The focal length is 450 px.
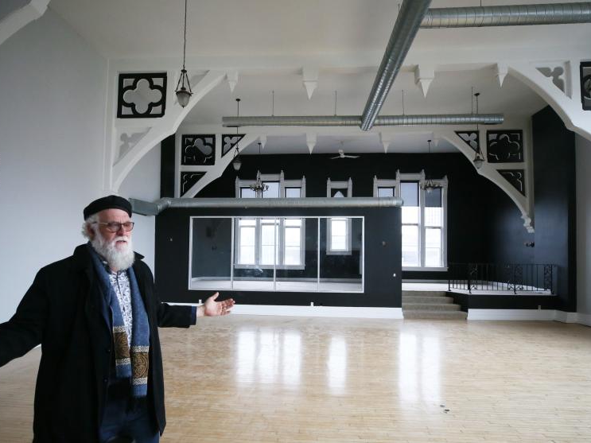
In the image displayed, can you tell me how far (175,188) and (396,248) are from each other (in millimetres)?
5888

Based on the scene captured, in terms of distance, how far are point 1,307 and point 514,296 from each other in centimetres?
1014

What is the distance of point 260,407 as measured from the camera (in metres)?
4.20

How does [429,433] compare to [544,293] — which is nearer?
[429,433]

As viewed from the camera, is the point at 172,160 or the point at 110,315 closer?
the point at 110,315

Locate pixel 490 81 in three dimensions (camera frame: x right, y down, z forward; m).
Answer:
(3.92, -2.82, 9.22)

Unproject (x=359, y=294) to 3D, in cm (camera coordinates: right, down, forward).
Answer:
(155, 179, 1108)

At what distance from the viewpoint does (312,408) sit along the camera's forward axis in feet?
13.8

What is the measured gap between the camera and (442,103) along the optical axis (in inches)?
420

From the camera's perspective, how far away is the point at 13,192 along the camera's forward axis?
19.2 feet

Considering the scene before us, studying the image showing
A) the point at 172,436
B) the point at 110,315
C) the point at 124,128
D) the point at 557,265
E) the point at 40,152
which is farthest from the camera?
the point at 557,265

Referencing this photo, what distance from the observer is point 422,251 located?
1523cm

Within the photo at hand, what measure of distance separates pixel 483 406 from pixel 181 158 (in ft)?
31.7

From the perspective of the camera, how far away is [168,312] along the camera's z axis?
7.17 ft

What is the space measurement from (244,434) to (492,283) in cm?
1192

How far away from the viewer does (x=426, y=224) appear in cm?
1536

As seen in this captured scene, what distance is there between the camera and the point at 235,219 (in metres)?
11.5

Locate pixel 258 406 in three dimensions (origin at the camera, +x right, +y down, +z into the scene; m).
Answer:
(-0.35, 1.74, 4.24)

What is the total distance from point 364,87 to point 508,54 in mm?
2735

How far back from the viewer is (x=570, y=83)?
7.37 m

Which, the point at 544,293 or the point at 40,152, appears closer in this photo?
the point at 40,152

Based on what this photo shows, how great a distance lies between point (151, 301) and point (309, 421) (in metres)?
2.48

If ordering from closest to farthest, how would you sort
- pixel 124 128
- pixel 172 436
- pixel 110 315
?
1. pixel 110 315
2. pixel 172 436
3. pixel 124 128
